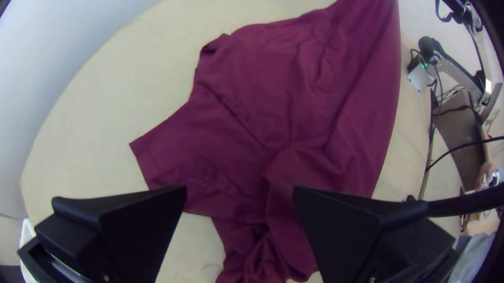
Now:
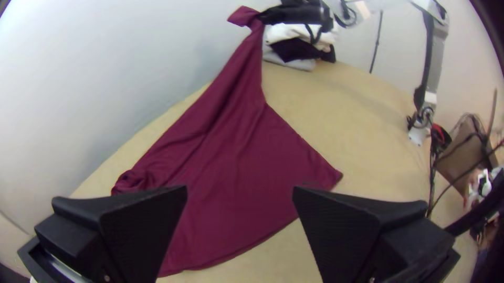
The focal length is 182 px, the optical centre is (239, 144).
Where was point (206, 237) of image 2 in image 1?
[153, 181]
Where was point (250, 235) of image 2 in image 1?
[209, 177]
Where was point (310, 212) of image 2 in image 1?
on the gripper
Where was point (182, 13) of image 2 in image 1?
out of view
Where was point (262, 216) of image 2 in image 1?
[226, 149]
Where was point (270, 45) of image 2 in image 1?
out of view
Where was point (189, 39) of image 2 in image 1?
out of view
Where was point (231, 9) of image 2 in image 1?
out of view
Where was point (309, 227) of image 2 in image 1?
on the gripper
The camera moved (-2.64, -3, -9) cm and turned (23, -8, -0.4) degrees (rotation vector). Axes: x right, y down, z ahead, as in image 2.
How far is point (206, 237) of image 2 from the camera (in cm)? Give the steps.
Same point in image 1: (153, 181)
Lens distortion: too large to triangulate
Estimated depth ≈ 28.5 cm
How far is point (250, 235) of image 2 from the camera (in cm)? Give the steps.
Same point in image 1: (209, 177)
Lens distortion: too large to triangulate
Estimated depth ≈ 28.1 cm
